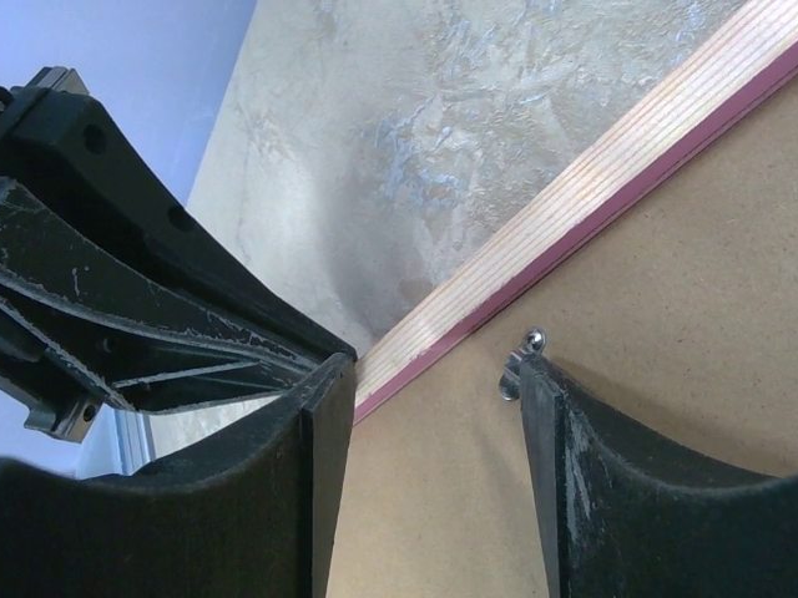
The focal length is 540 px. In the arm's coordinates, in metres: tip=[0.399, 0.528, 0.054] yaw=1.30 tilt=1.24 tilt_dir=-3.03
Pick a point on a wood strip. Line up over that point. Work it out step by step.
Wood strip: pixel (776, 36)
Going straight down, the gripper lands at: (496, 367)
Error right in the image ≈ 0.085 m
Error up in the image ≈ 0.062 m
Image right, in the arm's axes = (cos(yaw), sin(yaw)) = (cos(1.30), sin(1.30)) = (0.267, 0.964)
Image up, in the arm's axes = (-sin(yaw), cos(yaw)) = (-0.964, 0.267)
Move = error right × image right + error up × image up = 0.085 × (0.267, 0.964) + 0.062 × (-0.964, 0.267) = (-0.037, 0.098) m
Target = tip + move = (0.399, 0.528) + (-0.037, 0.098) = (0.362, 0.626) m
Length of the move = √((-0.037)² + 0.098²) = 0.105 m
Lined up to begin with (within 0.02 m)? 0.105 ≥ 0.02, so no
